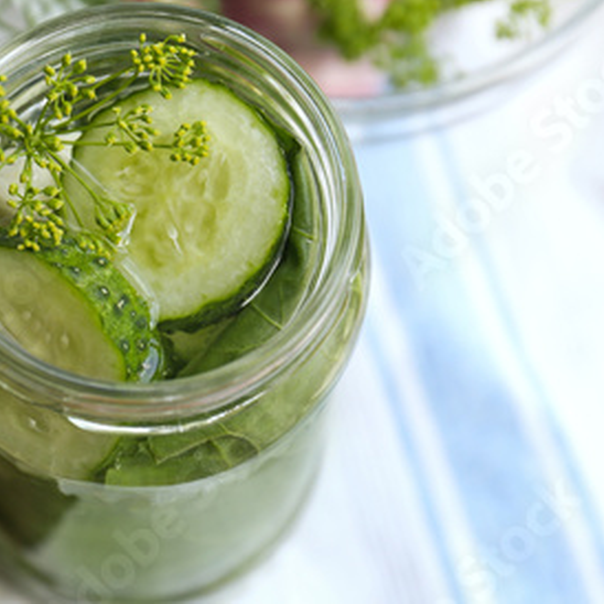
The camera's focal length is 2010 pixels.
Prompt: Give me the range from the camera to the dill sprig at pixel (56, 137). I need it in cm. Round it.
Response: 35 centimeters

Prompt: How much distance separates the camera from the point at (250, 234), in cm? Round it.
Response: 35 centimeters

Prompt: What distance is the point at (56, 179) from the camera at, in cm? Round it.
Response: 35 centimeters

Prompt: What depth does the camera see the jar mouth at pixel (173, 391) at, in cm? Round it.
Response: 33 centimeters

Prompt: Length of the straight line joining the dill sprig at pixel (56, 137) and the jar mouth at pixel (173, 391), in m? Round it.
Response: 0.05 meters

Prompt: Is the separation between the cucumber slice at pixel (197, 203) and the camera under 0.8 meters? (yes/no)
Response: Yes

